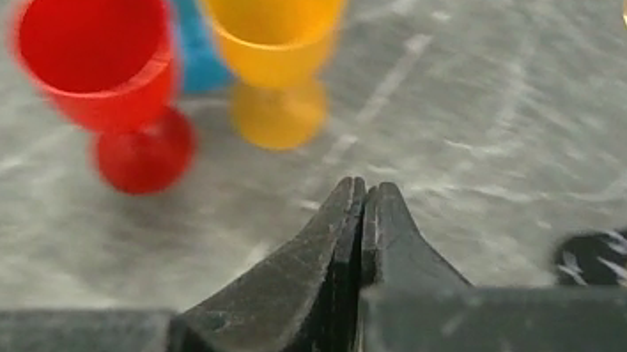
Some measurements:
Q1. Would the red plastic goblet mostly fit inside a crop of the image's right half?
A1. no

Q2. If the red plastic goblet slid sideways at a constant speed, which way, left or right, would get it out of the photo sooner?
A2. left

